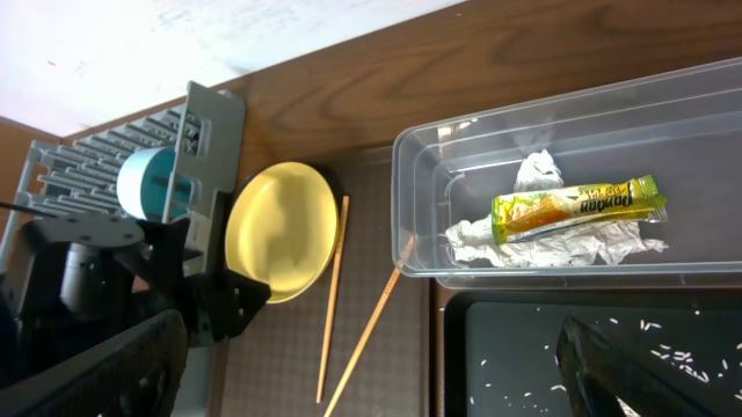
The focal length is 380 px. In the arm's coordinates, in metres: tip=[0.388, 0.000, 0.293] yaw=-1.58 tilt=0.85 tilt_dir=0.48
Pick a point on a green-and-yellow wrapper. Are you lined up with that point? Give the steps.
Green-and-yellow wrapper: pixel (531, 213)
Where the gripper would land if lowered vertically: (523, 328)
Offset right in the picture ≈ 0.022 m
Offset up in the picture ≈ 0.098 m
Picture right, in the arm's axes = (cos(yaw), sin(yaw)) = (cos(-1.58), sin(-1.58)) = (-0.009, -1.000)
Picture up, in the arm's axes = (-sin(yaw), cos(yaw)) = (1.000, -0.009)
Move = offset right * picture right + offset up * picture up = 0.022 * (-0.009, -1.000) + 0.098 * (1.000, -0.009) = (0.098, -0.023) m
New position = tip + move = (0.388, 0.000) + (0.098, -0.023) = (0.486, -0.023) m
Distance to move = sqrt(0.098^2 + (-0.023)^2) = 0.101 m
Lined up (within 0.02 m)? 0.101 >= 0.02, so no
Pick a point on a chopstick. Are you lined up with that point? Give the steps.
Chopstick: pixel (346, 198)
Where the gripper would land if lowered vertically: (523, 328)
Offset right in the picture ≈ -0.189 m
Offset up in the picture ≈ 0.152 m
Picture right, in the arm's axes = (cos(yaw), sin(yaw)) = (cos(-1.58), sin(-1.58)) = (-0.009, -1.000)
Picture up, in the arm's axes = (-sin(yaw), cos(yaw)) = (1.000, -0.009)
Move = offset right * picture right + offset up * picture up = -0.189 * (-0.009, -1.000) + 0.152 * (1.000, -0.009) = (0.154, 0.188) m
New position = tip + move = (0.388, 0.000) + (0.154, 0.188) = (0.542, 0.188) m
Distance to move = sqrt(0.154^2 + 0.188^2) = 0.243 m
Lined up (within 0.02 m)? 0.243 >= 0.02, so no
